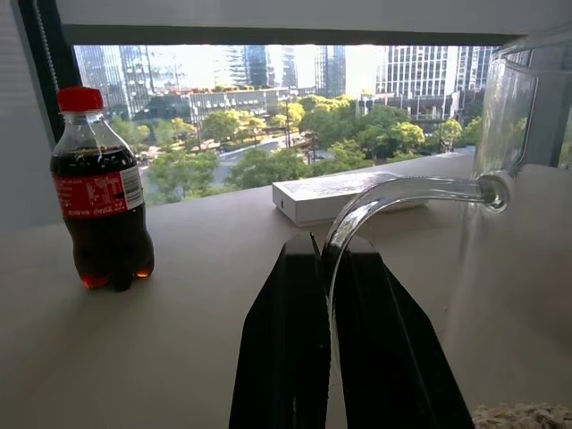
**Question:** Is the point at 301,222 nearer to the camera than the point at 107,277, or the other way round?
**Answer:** It looks like the point at 107,277 is nearer.

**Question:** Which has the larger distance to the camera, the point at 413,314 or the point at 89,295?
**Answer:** The point at 89,295 is the more distant one.

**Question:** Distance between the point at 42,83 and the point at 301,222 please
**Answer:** 44.5 centimetres

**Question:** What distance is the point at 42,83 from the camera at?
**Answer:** About 51.4 centimetres.

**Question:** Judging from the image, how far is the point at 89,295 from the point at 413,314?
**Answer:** Just about 27.5 centimetres.

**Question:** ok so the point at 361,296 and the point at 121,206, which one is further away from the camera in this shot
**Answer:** My answer is the point at 121,206.

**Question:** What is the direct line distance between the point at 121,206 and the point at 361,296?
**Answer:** Just about 23.3 centimetres.

